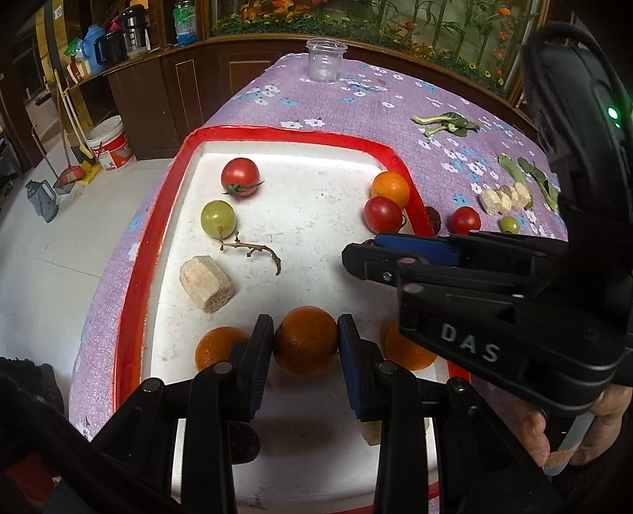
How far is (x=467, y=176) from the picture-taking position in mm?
267

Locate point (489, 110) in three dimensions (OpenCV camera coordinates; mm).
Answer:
(1116, -893, 938)

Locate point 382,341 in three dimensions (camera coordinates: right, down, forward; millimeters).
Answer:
(52, 55, 150)

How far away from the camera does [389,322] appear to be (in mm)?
158

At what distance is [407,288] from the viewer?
0.252 feet

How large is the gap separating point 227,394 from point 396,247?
125 mm

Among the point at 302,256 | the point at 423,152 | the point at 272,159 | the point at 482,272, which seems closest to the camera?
the point at 482,272

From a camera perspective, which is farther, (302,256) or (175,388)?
(302,256)

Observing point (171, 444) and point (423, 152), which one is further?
point (423, 152)

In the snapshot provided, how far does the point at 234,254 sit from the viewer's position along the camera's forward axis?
0.549 ft

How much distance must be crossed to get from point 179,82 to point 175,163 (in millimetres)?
1306

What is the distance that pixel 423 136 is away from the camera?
1.001 feet

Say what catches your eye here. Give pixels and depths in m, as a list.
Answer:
- round orange tangerine (306, 341): 0.104 m

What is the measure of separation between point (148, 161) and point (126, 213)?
1.573 feet

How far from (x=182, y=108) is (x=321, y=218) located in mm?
1425

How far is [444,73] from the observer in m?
0.843

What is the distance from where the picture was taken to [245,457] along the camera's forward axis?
3.48 inches

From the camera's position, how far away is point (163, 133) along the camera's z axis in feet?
3.867
